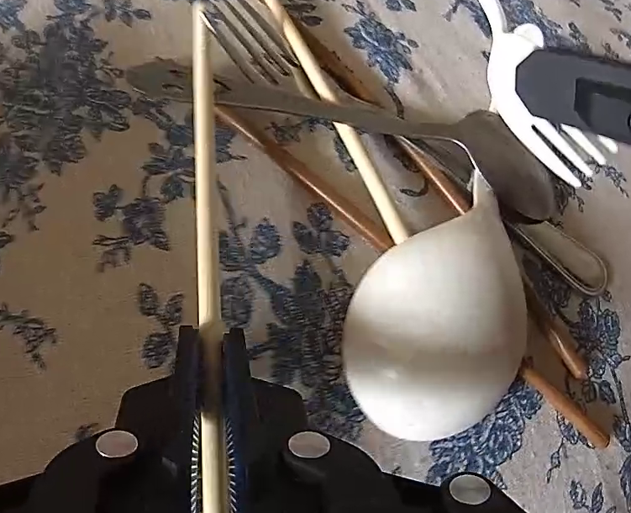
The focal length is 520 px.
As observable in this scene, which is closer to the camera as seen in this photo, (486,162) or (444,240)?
(444,240)

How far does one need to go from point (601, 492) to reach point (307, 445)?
120mm

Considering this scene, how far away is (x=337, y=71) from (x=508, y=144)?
70 mm

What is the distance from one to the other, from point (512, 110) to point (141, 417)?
0.383 feet

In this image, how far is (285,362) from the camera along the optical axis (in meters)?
0.139

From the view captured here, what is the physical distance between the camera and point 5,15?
0.583ft

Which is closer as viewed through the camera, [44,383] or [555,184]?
[44,383]

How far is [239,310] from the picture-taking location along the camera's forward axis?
0.143 meters

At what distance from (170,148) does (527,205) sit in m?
0.125

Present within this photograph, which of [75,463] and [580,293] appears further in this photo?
[580,293]

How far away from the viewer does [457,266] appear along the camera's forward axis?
0.135m

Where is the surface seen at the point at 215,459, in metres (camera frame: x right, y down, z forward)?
(-0.021, 0.046, 0.109)

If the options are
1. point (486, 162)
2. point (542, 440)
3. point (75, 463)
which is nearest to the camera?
point (75, 463)

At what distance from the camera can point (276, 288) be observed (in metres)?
0.148

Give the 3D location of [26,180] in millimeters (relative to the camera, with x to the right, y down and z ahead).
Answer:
(-93, -24, 147)

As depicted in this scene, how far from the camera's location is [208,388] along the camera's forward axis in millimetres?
112

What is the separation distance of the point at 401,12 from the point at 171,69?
0.367 feet

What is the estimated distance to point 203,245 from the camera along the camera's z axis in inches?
5.18

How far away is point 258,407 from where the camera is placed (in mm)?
93

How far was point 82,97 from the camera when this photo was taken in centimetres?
16.5

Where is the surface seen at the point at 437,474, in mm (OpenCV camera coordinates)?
(36, 60, 133)

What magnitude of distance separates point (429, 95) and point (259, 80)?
0.224 ft

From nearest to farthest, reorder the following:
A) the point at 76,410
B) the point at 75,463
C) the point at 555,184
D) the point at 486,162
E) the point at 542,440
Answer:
1. the point at 75,463
2. the point at 76,410
3. the point at 542,440
4. the point at 486,162
5. the point at 555,184
